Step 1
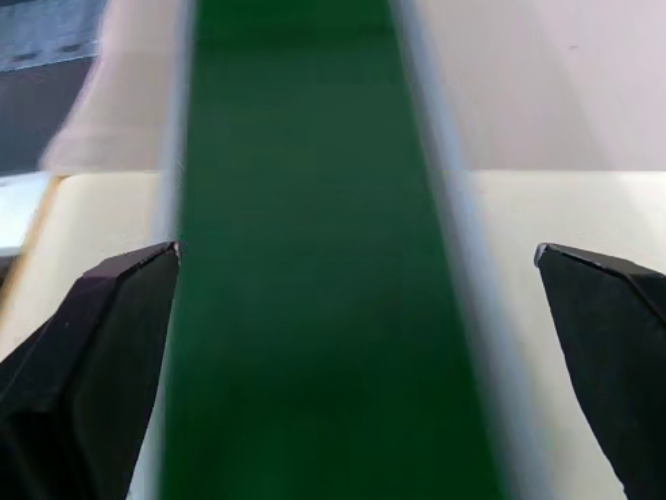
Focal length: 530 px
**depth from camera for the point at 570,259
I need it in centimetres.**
9.5 cm.

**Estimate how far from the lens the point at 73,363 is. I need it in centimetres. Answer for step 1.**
6.2 cm.

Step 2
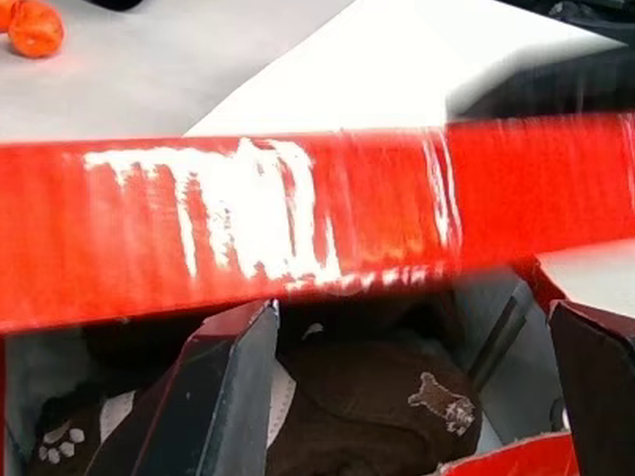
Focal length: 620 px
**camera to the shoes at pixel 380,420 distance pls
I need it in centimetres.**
19.4 cm.

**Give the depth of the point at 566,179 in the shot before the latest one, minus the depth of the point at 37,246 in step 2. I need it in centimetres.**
10.6 cm.

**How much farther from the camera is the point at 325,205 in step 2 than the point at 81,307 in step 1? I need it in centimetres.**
5.1 cm.

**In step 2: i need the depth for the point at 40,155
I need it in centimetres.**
10.9 cm.

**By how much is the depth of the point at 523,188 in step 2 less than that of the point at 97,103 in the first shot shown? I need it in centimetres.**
11.5 cm.

